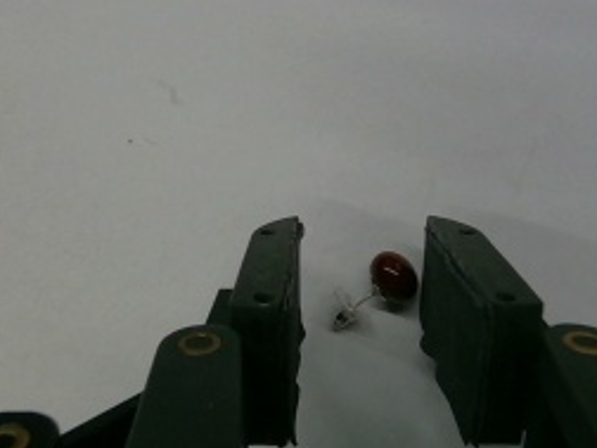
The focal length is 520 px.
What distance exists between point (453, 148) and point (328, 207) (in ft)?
0.110

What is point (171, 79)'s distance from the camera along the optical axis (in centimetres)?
15.0

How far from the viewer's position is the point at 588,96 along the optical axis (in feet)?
0.395

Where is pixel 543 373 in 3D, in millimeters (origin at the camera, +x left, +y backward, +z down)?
(-32, -66, 20)

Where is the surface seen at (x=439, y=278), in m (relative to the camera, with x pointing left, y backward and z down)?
(-0.023, -0.084, 0.009)

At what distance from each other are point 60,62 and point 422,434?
149 mm

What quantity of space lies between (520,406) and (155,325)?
0.274 ft

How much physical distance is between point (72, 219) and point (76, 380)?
4.3cm

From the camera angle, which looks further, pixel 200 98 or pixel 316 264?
pixel 200 98

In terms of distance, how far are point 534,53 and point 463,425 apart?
9.6 centimetres

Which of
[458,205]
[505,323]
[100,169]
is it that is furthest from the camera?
[100,169]

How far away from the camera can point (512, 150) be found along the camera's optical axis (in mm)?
120

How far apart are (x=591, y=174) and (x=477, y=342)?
0.216 feet

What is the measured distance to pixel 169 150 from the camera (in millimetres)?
141

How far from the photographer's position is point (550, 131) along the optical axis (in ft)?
0.391

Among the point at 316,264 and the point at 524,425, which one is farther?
the point at 316,264

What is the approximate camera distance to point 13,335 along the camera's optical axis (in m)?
0.131

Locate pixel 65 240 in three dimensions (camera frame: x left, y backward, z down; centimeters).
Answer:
(6.2, -13.8, 0.4)

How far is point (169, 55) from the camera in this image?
0.154 m

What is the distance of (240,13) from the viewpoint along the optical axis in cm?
15.4

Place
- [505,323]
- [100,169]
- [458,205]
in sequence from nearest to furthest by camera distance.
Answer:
[505,323] < [458,205] < [100,169]

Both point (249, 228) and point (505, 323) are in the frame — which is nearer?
point (505, 323)

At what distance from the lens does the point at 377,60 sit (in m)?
0.137
